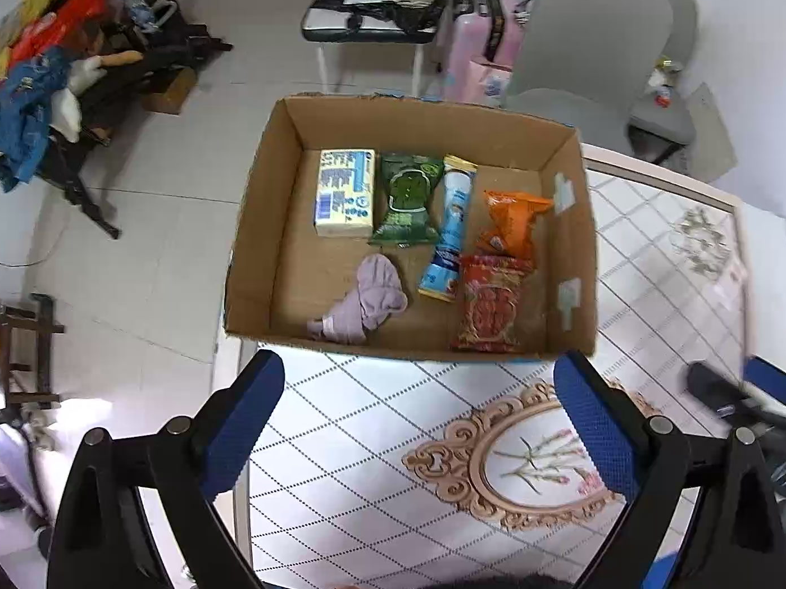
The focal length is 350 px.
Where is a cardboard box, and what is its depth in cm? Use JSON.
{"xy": [288, 274], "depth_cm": 38.3}
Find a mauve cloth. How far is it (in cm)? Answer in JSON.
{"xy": [378, 295], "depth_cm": 34.0}
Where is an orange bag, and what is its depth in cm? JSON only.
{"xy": [513, 211], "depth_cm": 36.5}
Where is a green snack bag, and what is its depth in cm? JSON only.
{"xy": [409, 178], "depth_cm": 38.8}
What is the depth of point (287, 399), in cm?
35.5
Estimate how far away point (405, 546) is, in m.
0.311
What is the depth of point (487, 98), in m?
1.024
